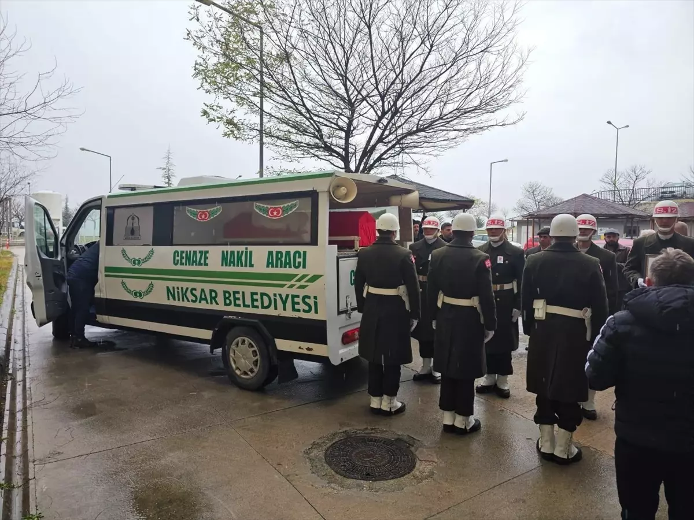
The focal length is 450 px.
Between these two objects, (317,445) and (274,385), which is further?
(274,385)

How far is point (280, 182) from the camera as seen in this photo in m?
4.79

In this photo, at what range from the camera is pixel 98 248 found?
22.6 ft

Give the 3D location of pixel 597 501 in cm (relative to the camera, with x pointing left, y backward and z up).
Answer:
(-172, -306, -167)

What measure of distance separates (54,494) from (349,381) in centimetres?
325

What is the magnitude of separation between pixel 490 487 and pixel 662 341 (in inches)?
70.6

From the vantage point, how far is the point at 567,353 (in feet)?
11.2

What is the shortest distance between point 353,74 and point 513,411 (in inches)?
351

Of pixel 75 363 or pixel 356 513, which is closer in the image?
pixel 356 513

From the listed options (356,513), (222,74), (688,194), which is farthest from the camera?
(688,194)

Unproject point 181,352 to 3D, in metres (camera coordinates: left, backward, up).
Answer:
(2.63, -7.07, -1.47)

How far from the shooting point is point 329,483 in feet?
11.0

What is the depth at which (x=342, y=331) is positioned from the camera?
15.3 ft

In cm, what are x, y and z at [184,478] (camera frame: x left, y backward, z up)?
(124, -340, -167)

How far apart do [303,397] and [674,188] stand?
3879cm

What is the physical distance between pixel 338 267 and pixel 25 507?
3.10 meters

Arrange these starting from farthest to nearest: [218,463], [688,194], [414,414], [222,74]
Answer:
1. [688,194]
2. [222,74]
3. [414,414]
4. [218,463]

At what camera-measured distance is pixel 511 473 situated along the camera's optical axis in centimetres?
344

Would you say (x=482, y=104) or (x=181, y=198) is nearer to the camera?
(x=181, y=198)

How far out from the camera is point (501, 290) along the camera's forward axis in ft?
16.6

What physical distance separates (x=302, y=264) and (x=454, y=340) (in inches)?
66.6

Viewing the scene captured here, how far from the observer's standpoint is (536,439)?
3.99 meters

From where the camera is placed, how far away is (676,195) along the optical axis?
33094 millimetres
